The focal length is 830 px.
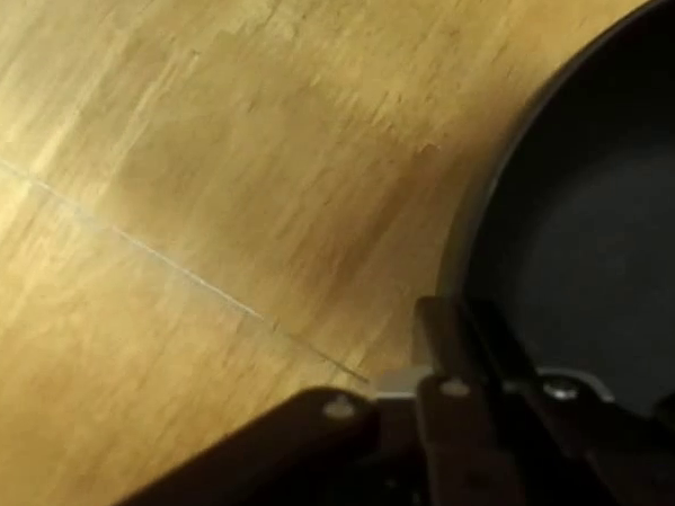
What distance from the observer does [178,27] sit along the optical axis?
249mm

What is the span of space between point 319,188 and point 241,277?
3.6cm

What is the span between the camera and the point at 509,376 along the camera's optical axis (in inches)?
5.44

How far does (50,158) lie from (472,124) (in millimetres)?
128

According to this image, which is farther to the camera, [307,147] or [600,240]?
[307,147]

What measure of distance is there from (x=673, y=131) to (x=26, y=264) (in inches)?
7.31

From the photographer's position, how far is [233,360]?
243 millimetres

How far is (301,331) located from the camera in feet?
0.807

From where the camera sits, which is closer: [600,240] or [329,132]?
[600,240]

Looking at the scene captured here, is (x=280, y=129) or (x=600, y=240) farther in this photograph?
(x=280, y=129)

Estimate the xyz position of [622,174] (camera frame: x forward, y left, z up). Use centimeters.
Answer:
(23.0, -7.8, 2.2)

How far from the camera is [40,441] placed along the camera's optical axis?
236 millimetres

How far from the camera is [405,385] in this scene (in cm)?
13.8

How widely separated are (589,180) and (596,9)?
0.069 meters

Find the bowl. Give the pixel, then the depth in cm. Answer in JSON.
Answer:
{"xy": [668, 264], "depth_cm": 23.2}

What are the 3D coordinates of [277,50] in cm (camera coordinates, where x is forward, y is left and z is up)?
(25.2, 1.8, 6.2)

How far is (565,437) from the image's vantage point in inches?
4.57

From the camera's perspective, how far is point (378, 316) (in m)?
0.249
